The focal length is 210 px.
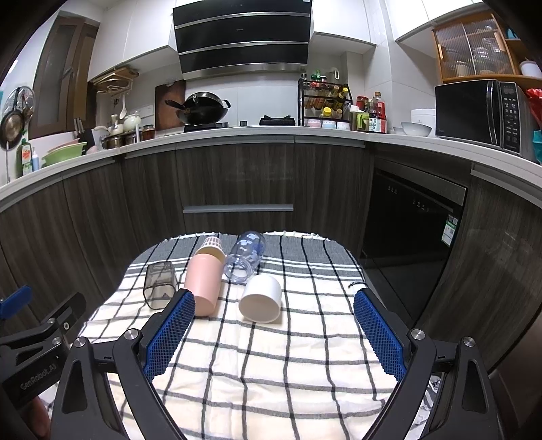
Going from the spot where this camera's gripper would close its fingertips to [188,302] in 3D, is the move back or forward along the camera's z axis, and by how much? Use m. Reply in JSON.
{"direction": "back", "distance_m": 0.027}

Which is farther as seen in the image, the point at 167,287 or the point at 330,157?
the point at 330,157

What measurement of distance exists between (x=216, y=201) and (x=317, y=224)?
1.775 feet

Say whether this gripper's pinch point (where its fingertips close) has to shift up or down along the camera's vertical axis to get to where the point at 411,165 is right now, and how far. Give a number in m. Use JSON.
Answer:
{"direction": "up", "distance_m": 0.285}

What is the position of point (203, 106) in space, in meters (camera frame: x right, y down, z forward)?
(-0.394, -0.707, 0.963)

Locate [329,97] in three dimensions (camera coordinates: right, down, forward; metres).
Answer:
(0.361, -0.876, 1.115)

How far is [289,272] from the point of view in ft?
1.519

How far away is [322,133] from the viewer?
2.868 ft

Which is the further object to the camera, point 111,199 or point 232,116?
point 232,116

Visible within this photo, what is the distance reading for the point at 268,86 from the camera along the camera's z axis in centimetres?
123.9

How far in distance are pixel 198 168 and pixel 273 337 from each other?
900mm

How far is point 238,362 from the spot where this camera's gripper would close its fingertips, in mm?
205

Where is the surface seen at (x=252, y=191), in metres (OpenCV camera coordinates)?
(-0.108, -0.206, 1.022)

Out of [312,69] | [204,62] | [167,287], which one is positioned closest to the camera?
[167,287]

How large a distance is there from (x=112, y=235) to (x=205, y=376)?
1.049 m

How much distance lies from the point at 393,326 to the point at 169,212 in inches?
46.42

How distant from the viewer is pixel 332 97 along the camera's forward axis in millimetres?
1112

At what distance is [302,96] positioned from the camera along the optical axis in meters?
1.121

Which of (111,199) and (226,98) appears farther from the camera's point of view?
(226,98)

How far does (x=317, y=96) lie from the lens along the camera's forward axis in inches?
43.65

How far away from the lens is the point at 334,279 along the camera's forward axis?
437 millimetres

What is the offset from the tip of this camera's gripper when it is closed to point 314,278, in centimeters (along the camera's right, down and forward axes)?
(8.6, 6.3, 31.3)

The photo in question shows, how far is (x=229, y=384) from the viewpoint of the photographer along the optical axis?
22.2 centimetres

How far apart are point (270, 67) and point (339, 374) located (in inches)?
63.36

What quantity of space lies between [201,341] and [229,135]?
2.833 ft

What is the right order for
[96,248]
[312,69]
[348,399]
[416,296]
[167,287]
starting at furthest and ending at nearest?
[312,69], [96,248], [416,296], [167,287], [348,399]

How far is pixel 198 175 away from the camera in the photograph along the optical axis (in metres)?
0.976
